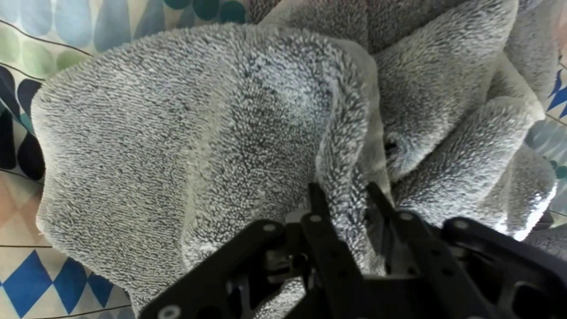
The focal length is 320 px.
Q1. The spot at pixel (x=147, y=55) — depth (inches)? Tell me briefly.
A1. 6.3 inches or so.

Q2. Which is closer to where the photo was taken from, the spot at pixel (x=411, y=278) or the spot at pixel (x=227, y=217)? Tell me briefly.
A2. The spot at pixel (x=411, y=278).

Q3. camera to the spot at pixel (x=321, y=21) distance pls
(in inches) Tell me briefly.
A3. Depth: 6.6 inches.

